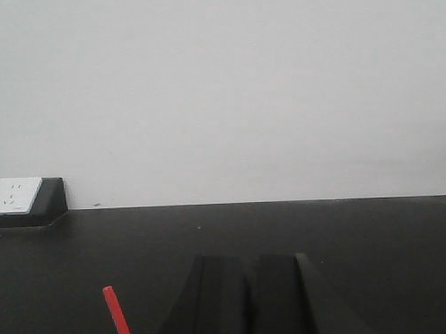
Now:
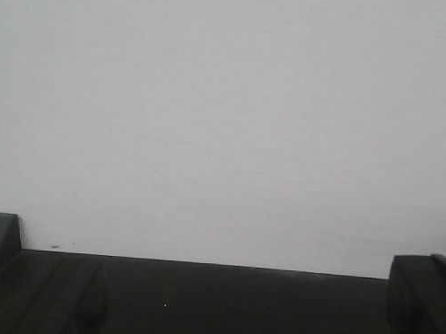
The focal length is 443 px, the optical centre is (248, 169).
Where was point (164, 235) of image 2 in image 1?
[192, 180]
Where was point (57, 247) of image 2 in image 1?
[99, 204]
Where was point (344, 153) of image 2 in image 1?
[341, 80]
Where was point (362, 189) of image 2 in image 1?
[362, 112]
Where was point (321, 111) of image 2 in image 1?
[315, 44]
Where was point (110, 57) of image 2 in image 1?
[128, 21]
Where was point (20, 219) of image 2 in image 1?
[64, 183]
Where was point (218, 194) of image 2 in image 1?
[235, 134]
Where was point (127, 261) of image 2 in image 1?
[162, 208]
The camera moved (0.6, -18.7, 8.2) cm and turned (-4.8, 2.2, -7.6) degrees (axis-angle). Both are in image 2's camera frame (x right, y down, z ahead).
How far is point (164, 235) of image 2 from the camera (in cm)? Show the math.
In image 1: (192, 180)
Lens distortion: small
With the camera's turn undone = (192, 180) rotated by (4.8, -2.2, 7.6) degrees = (176, 134)
Parallax in y = 134 − 235 = -101 px
Pixels from centre = 134 − 169 = -35 px
Depth = (focal length × move down − pixels from centre × move ahead) ÷ parallax = (443 × (-18.7) − (-35) × 8.2) ÷ (-101) = (-8284.1 − (-287)) ÷ (-101) = -7997.1 ÷ (-101) = 79.2 cm
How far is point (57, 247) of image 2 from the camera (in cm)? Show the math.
In image 1: (99, 204)
Lens distortion: small
With the camera's turn undone = (99, 204) rotated by (4.8, -2.2, 7.6) degrees = (79, 146)
Parallax in y = 146 − 247 = -101 px
Pixels from centre = 146 − 169 = -23 px
Depth = (focal length × move down − pixels from centre × move ahead) ÷ parallax = (443 × (-18.7) − (-23) × 8.2) ÷ (-101) = (-8284.1 − (-188.6)) ÷ (-101) = -8095.5 ÷ (-101) = 80.2 cm
